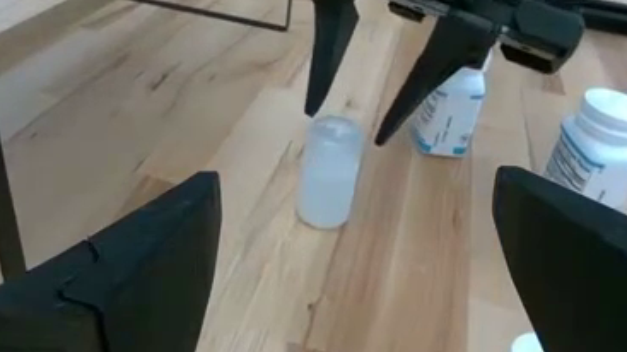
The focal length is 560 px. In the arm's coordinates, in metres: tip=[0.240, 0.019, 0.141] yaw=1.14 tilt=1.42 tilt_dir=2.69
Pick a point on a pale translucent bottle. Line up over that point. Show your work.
Pale translucent bottle: pixel (335, 134)
Going straight down, the gripper lands: below the image
Gap right in the image ≈ 0.020 m
Gap up in the image ≈ 0.173 m
Image right, in the arm's axes = (cos(yaw), sin(yaw)) = (cos(1.14), sin(1.14)) = (0.418, 0.909)
Image up, in the arm's axes = (-sin(yaw), cos(yaw)) = (-0.909, 0.418)
Move = gap right × image right + gap up × image up = 0.020 × (0.418, 0.909) + 0.173 × (-0.909, 0.418) = (-0.149, 0.090) m
New position = tip + move = (0.240, 0.019) + (-0.149, 0.090) = (0.091, 0.109) m
Length of the move = √((-0.149)² + 0.090²) = 0.174 m
Lined up before the move (within 0.02 m)? 0.174 ≥ 0.02, so no
